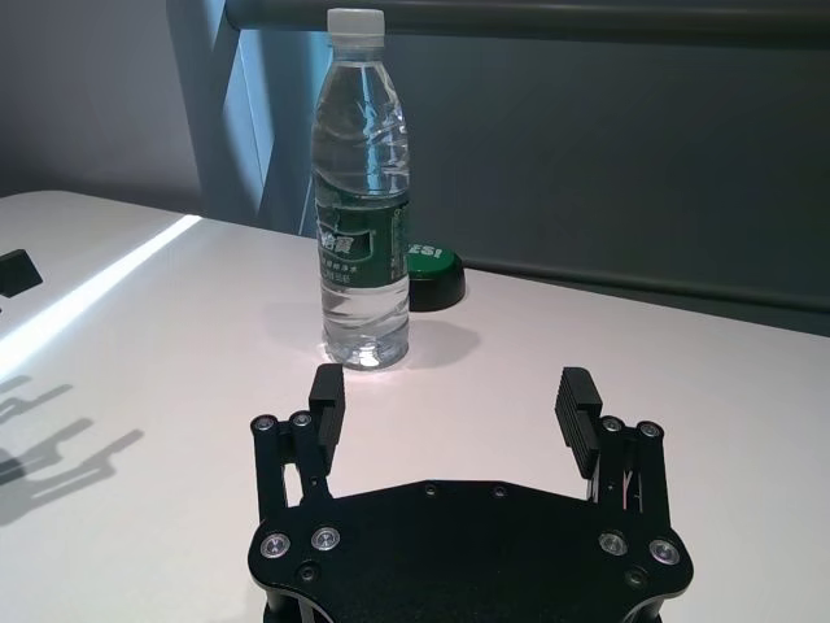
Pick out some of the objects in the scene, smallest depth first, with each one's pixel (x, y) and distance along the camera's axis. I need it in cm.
- clear plastic water bottle: [361, 157], 28.9 cm
- green and black button: [437, 282], 43.7 cm

